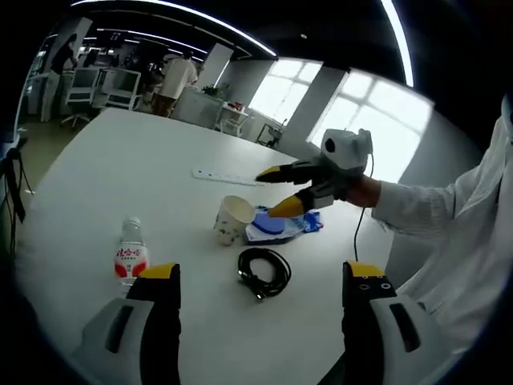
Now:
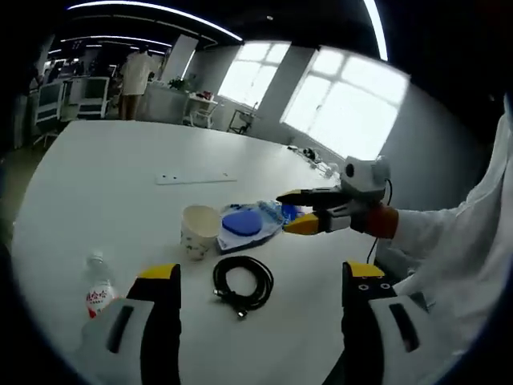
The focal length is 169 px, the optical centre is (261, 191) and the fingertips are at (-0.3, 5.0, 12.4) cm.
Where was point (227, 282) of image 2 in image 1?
[251, 267]
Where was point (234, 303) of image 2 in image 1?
[254, 287]
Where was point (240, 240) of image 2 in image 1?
[265, 236]
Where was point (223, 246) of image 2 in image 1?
[250, 238]
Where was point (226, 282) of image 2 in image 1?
[249, 267]
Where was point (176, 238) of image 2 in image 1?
[209, 223]
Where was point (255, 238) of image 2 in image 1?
[278, 237]
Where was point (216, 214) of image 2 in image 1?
[250, 207]
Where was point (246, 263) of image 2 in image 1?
[268, 256]
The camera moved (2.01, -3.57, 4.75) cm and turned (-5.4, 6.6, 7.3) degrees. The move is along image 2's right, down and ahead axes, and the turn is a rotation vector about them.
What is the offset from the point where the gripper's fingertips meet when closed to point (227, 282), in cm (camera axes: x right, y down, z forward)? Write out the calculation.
Match in image 1: (251, 267)
Lens distortion: too large to triangulate
Depth ≈ 25.9 cm
Right of the camera ≈ -5.9 cm
Down from the camera ≈ 15.8 cm
Offset = (right, down, depth) - fingertips = (-5.9, 15.8, 25.9) - (-0.3, 5.0, 12.4) = (-5.6, 10.8, 13.5) cm
Would closing now pinch that exact spot? no
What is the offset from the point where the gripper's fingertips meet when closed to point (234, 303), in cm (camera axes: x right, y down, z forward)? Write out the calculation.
Match in image 1: (254, 287)
Lens distortion: too large to triangulate
Depth ≈ 22.3 cm
Right of the camera ≈ -4.3 cm
Down from the camera ≈ 17.8 cm
Offset = (right, down, depth) - fingertips = (-4.3, 17.8, 22.3) - (-0.3, 5.0, 12.4) = (-4.0, 12.8, 9.9) cm
Would closing now pinch that exact spot? no
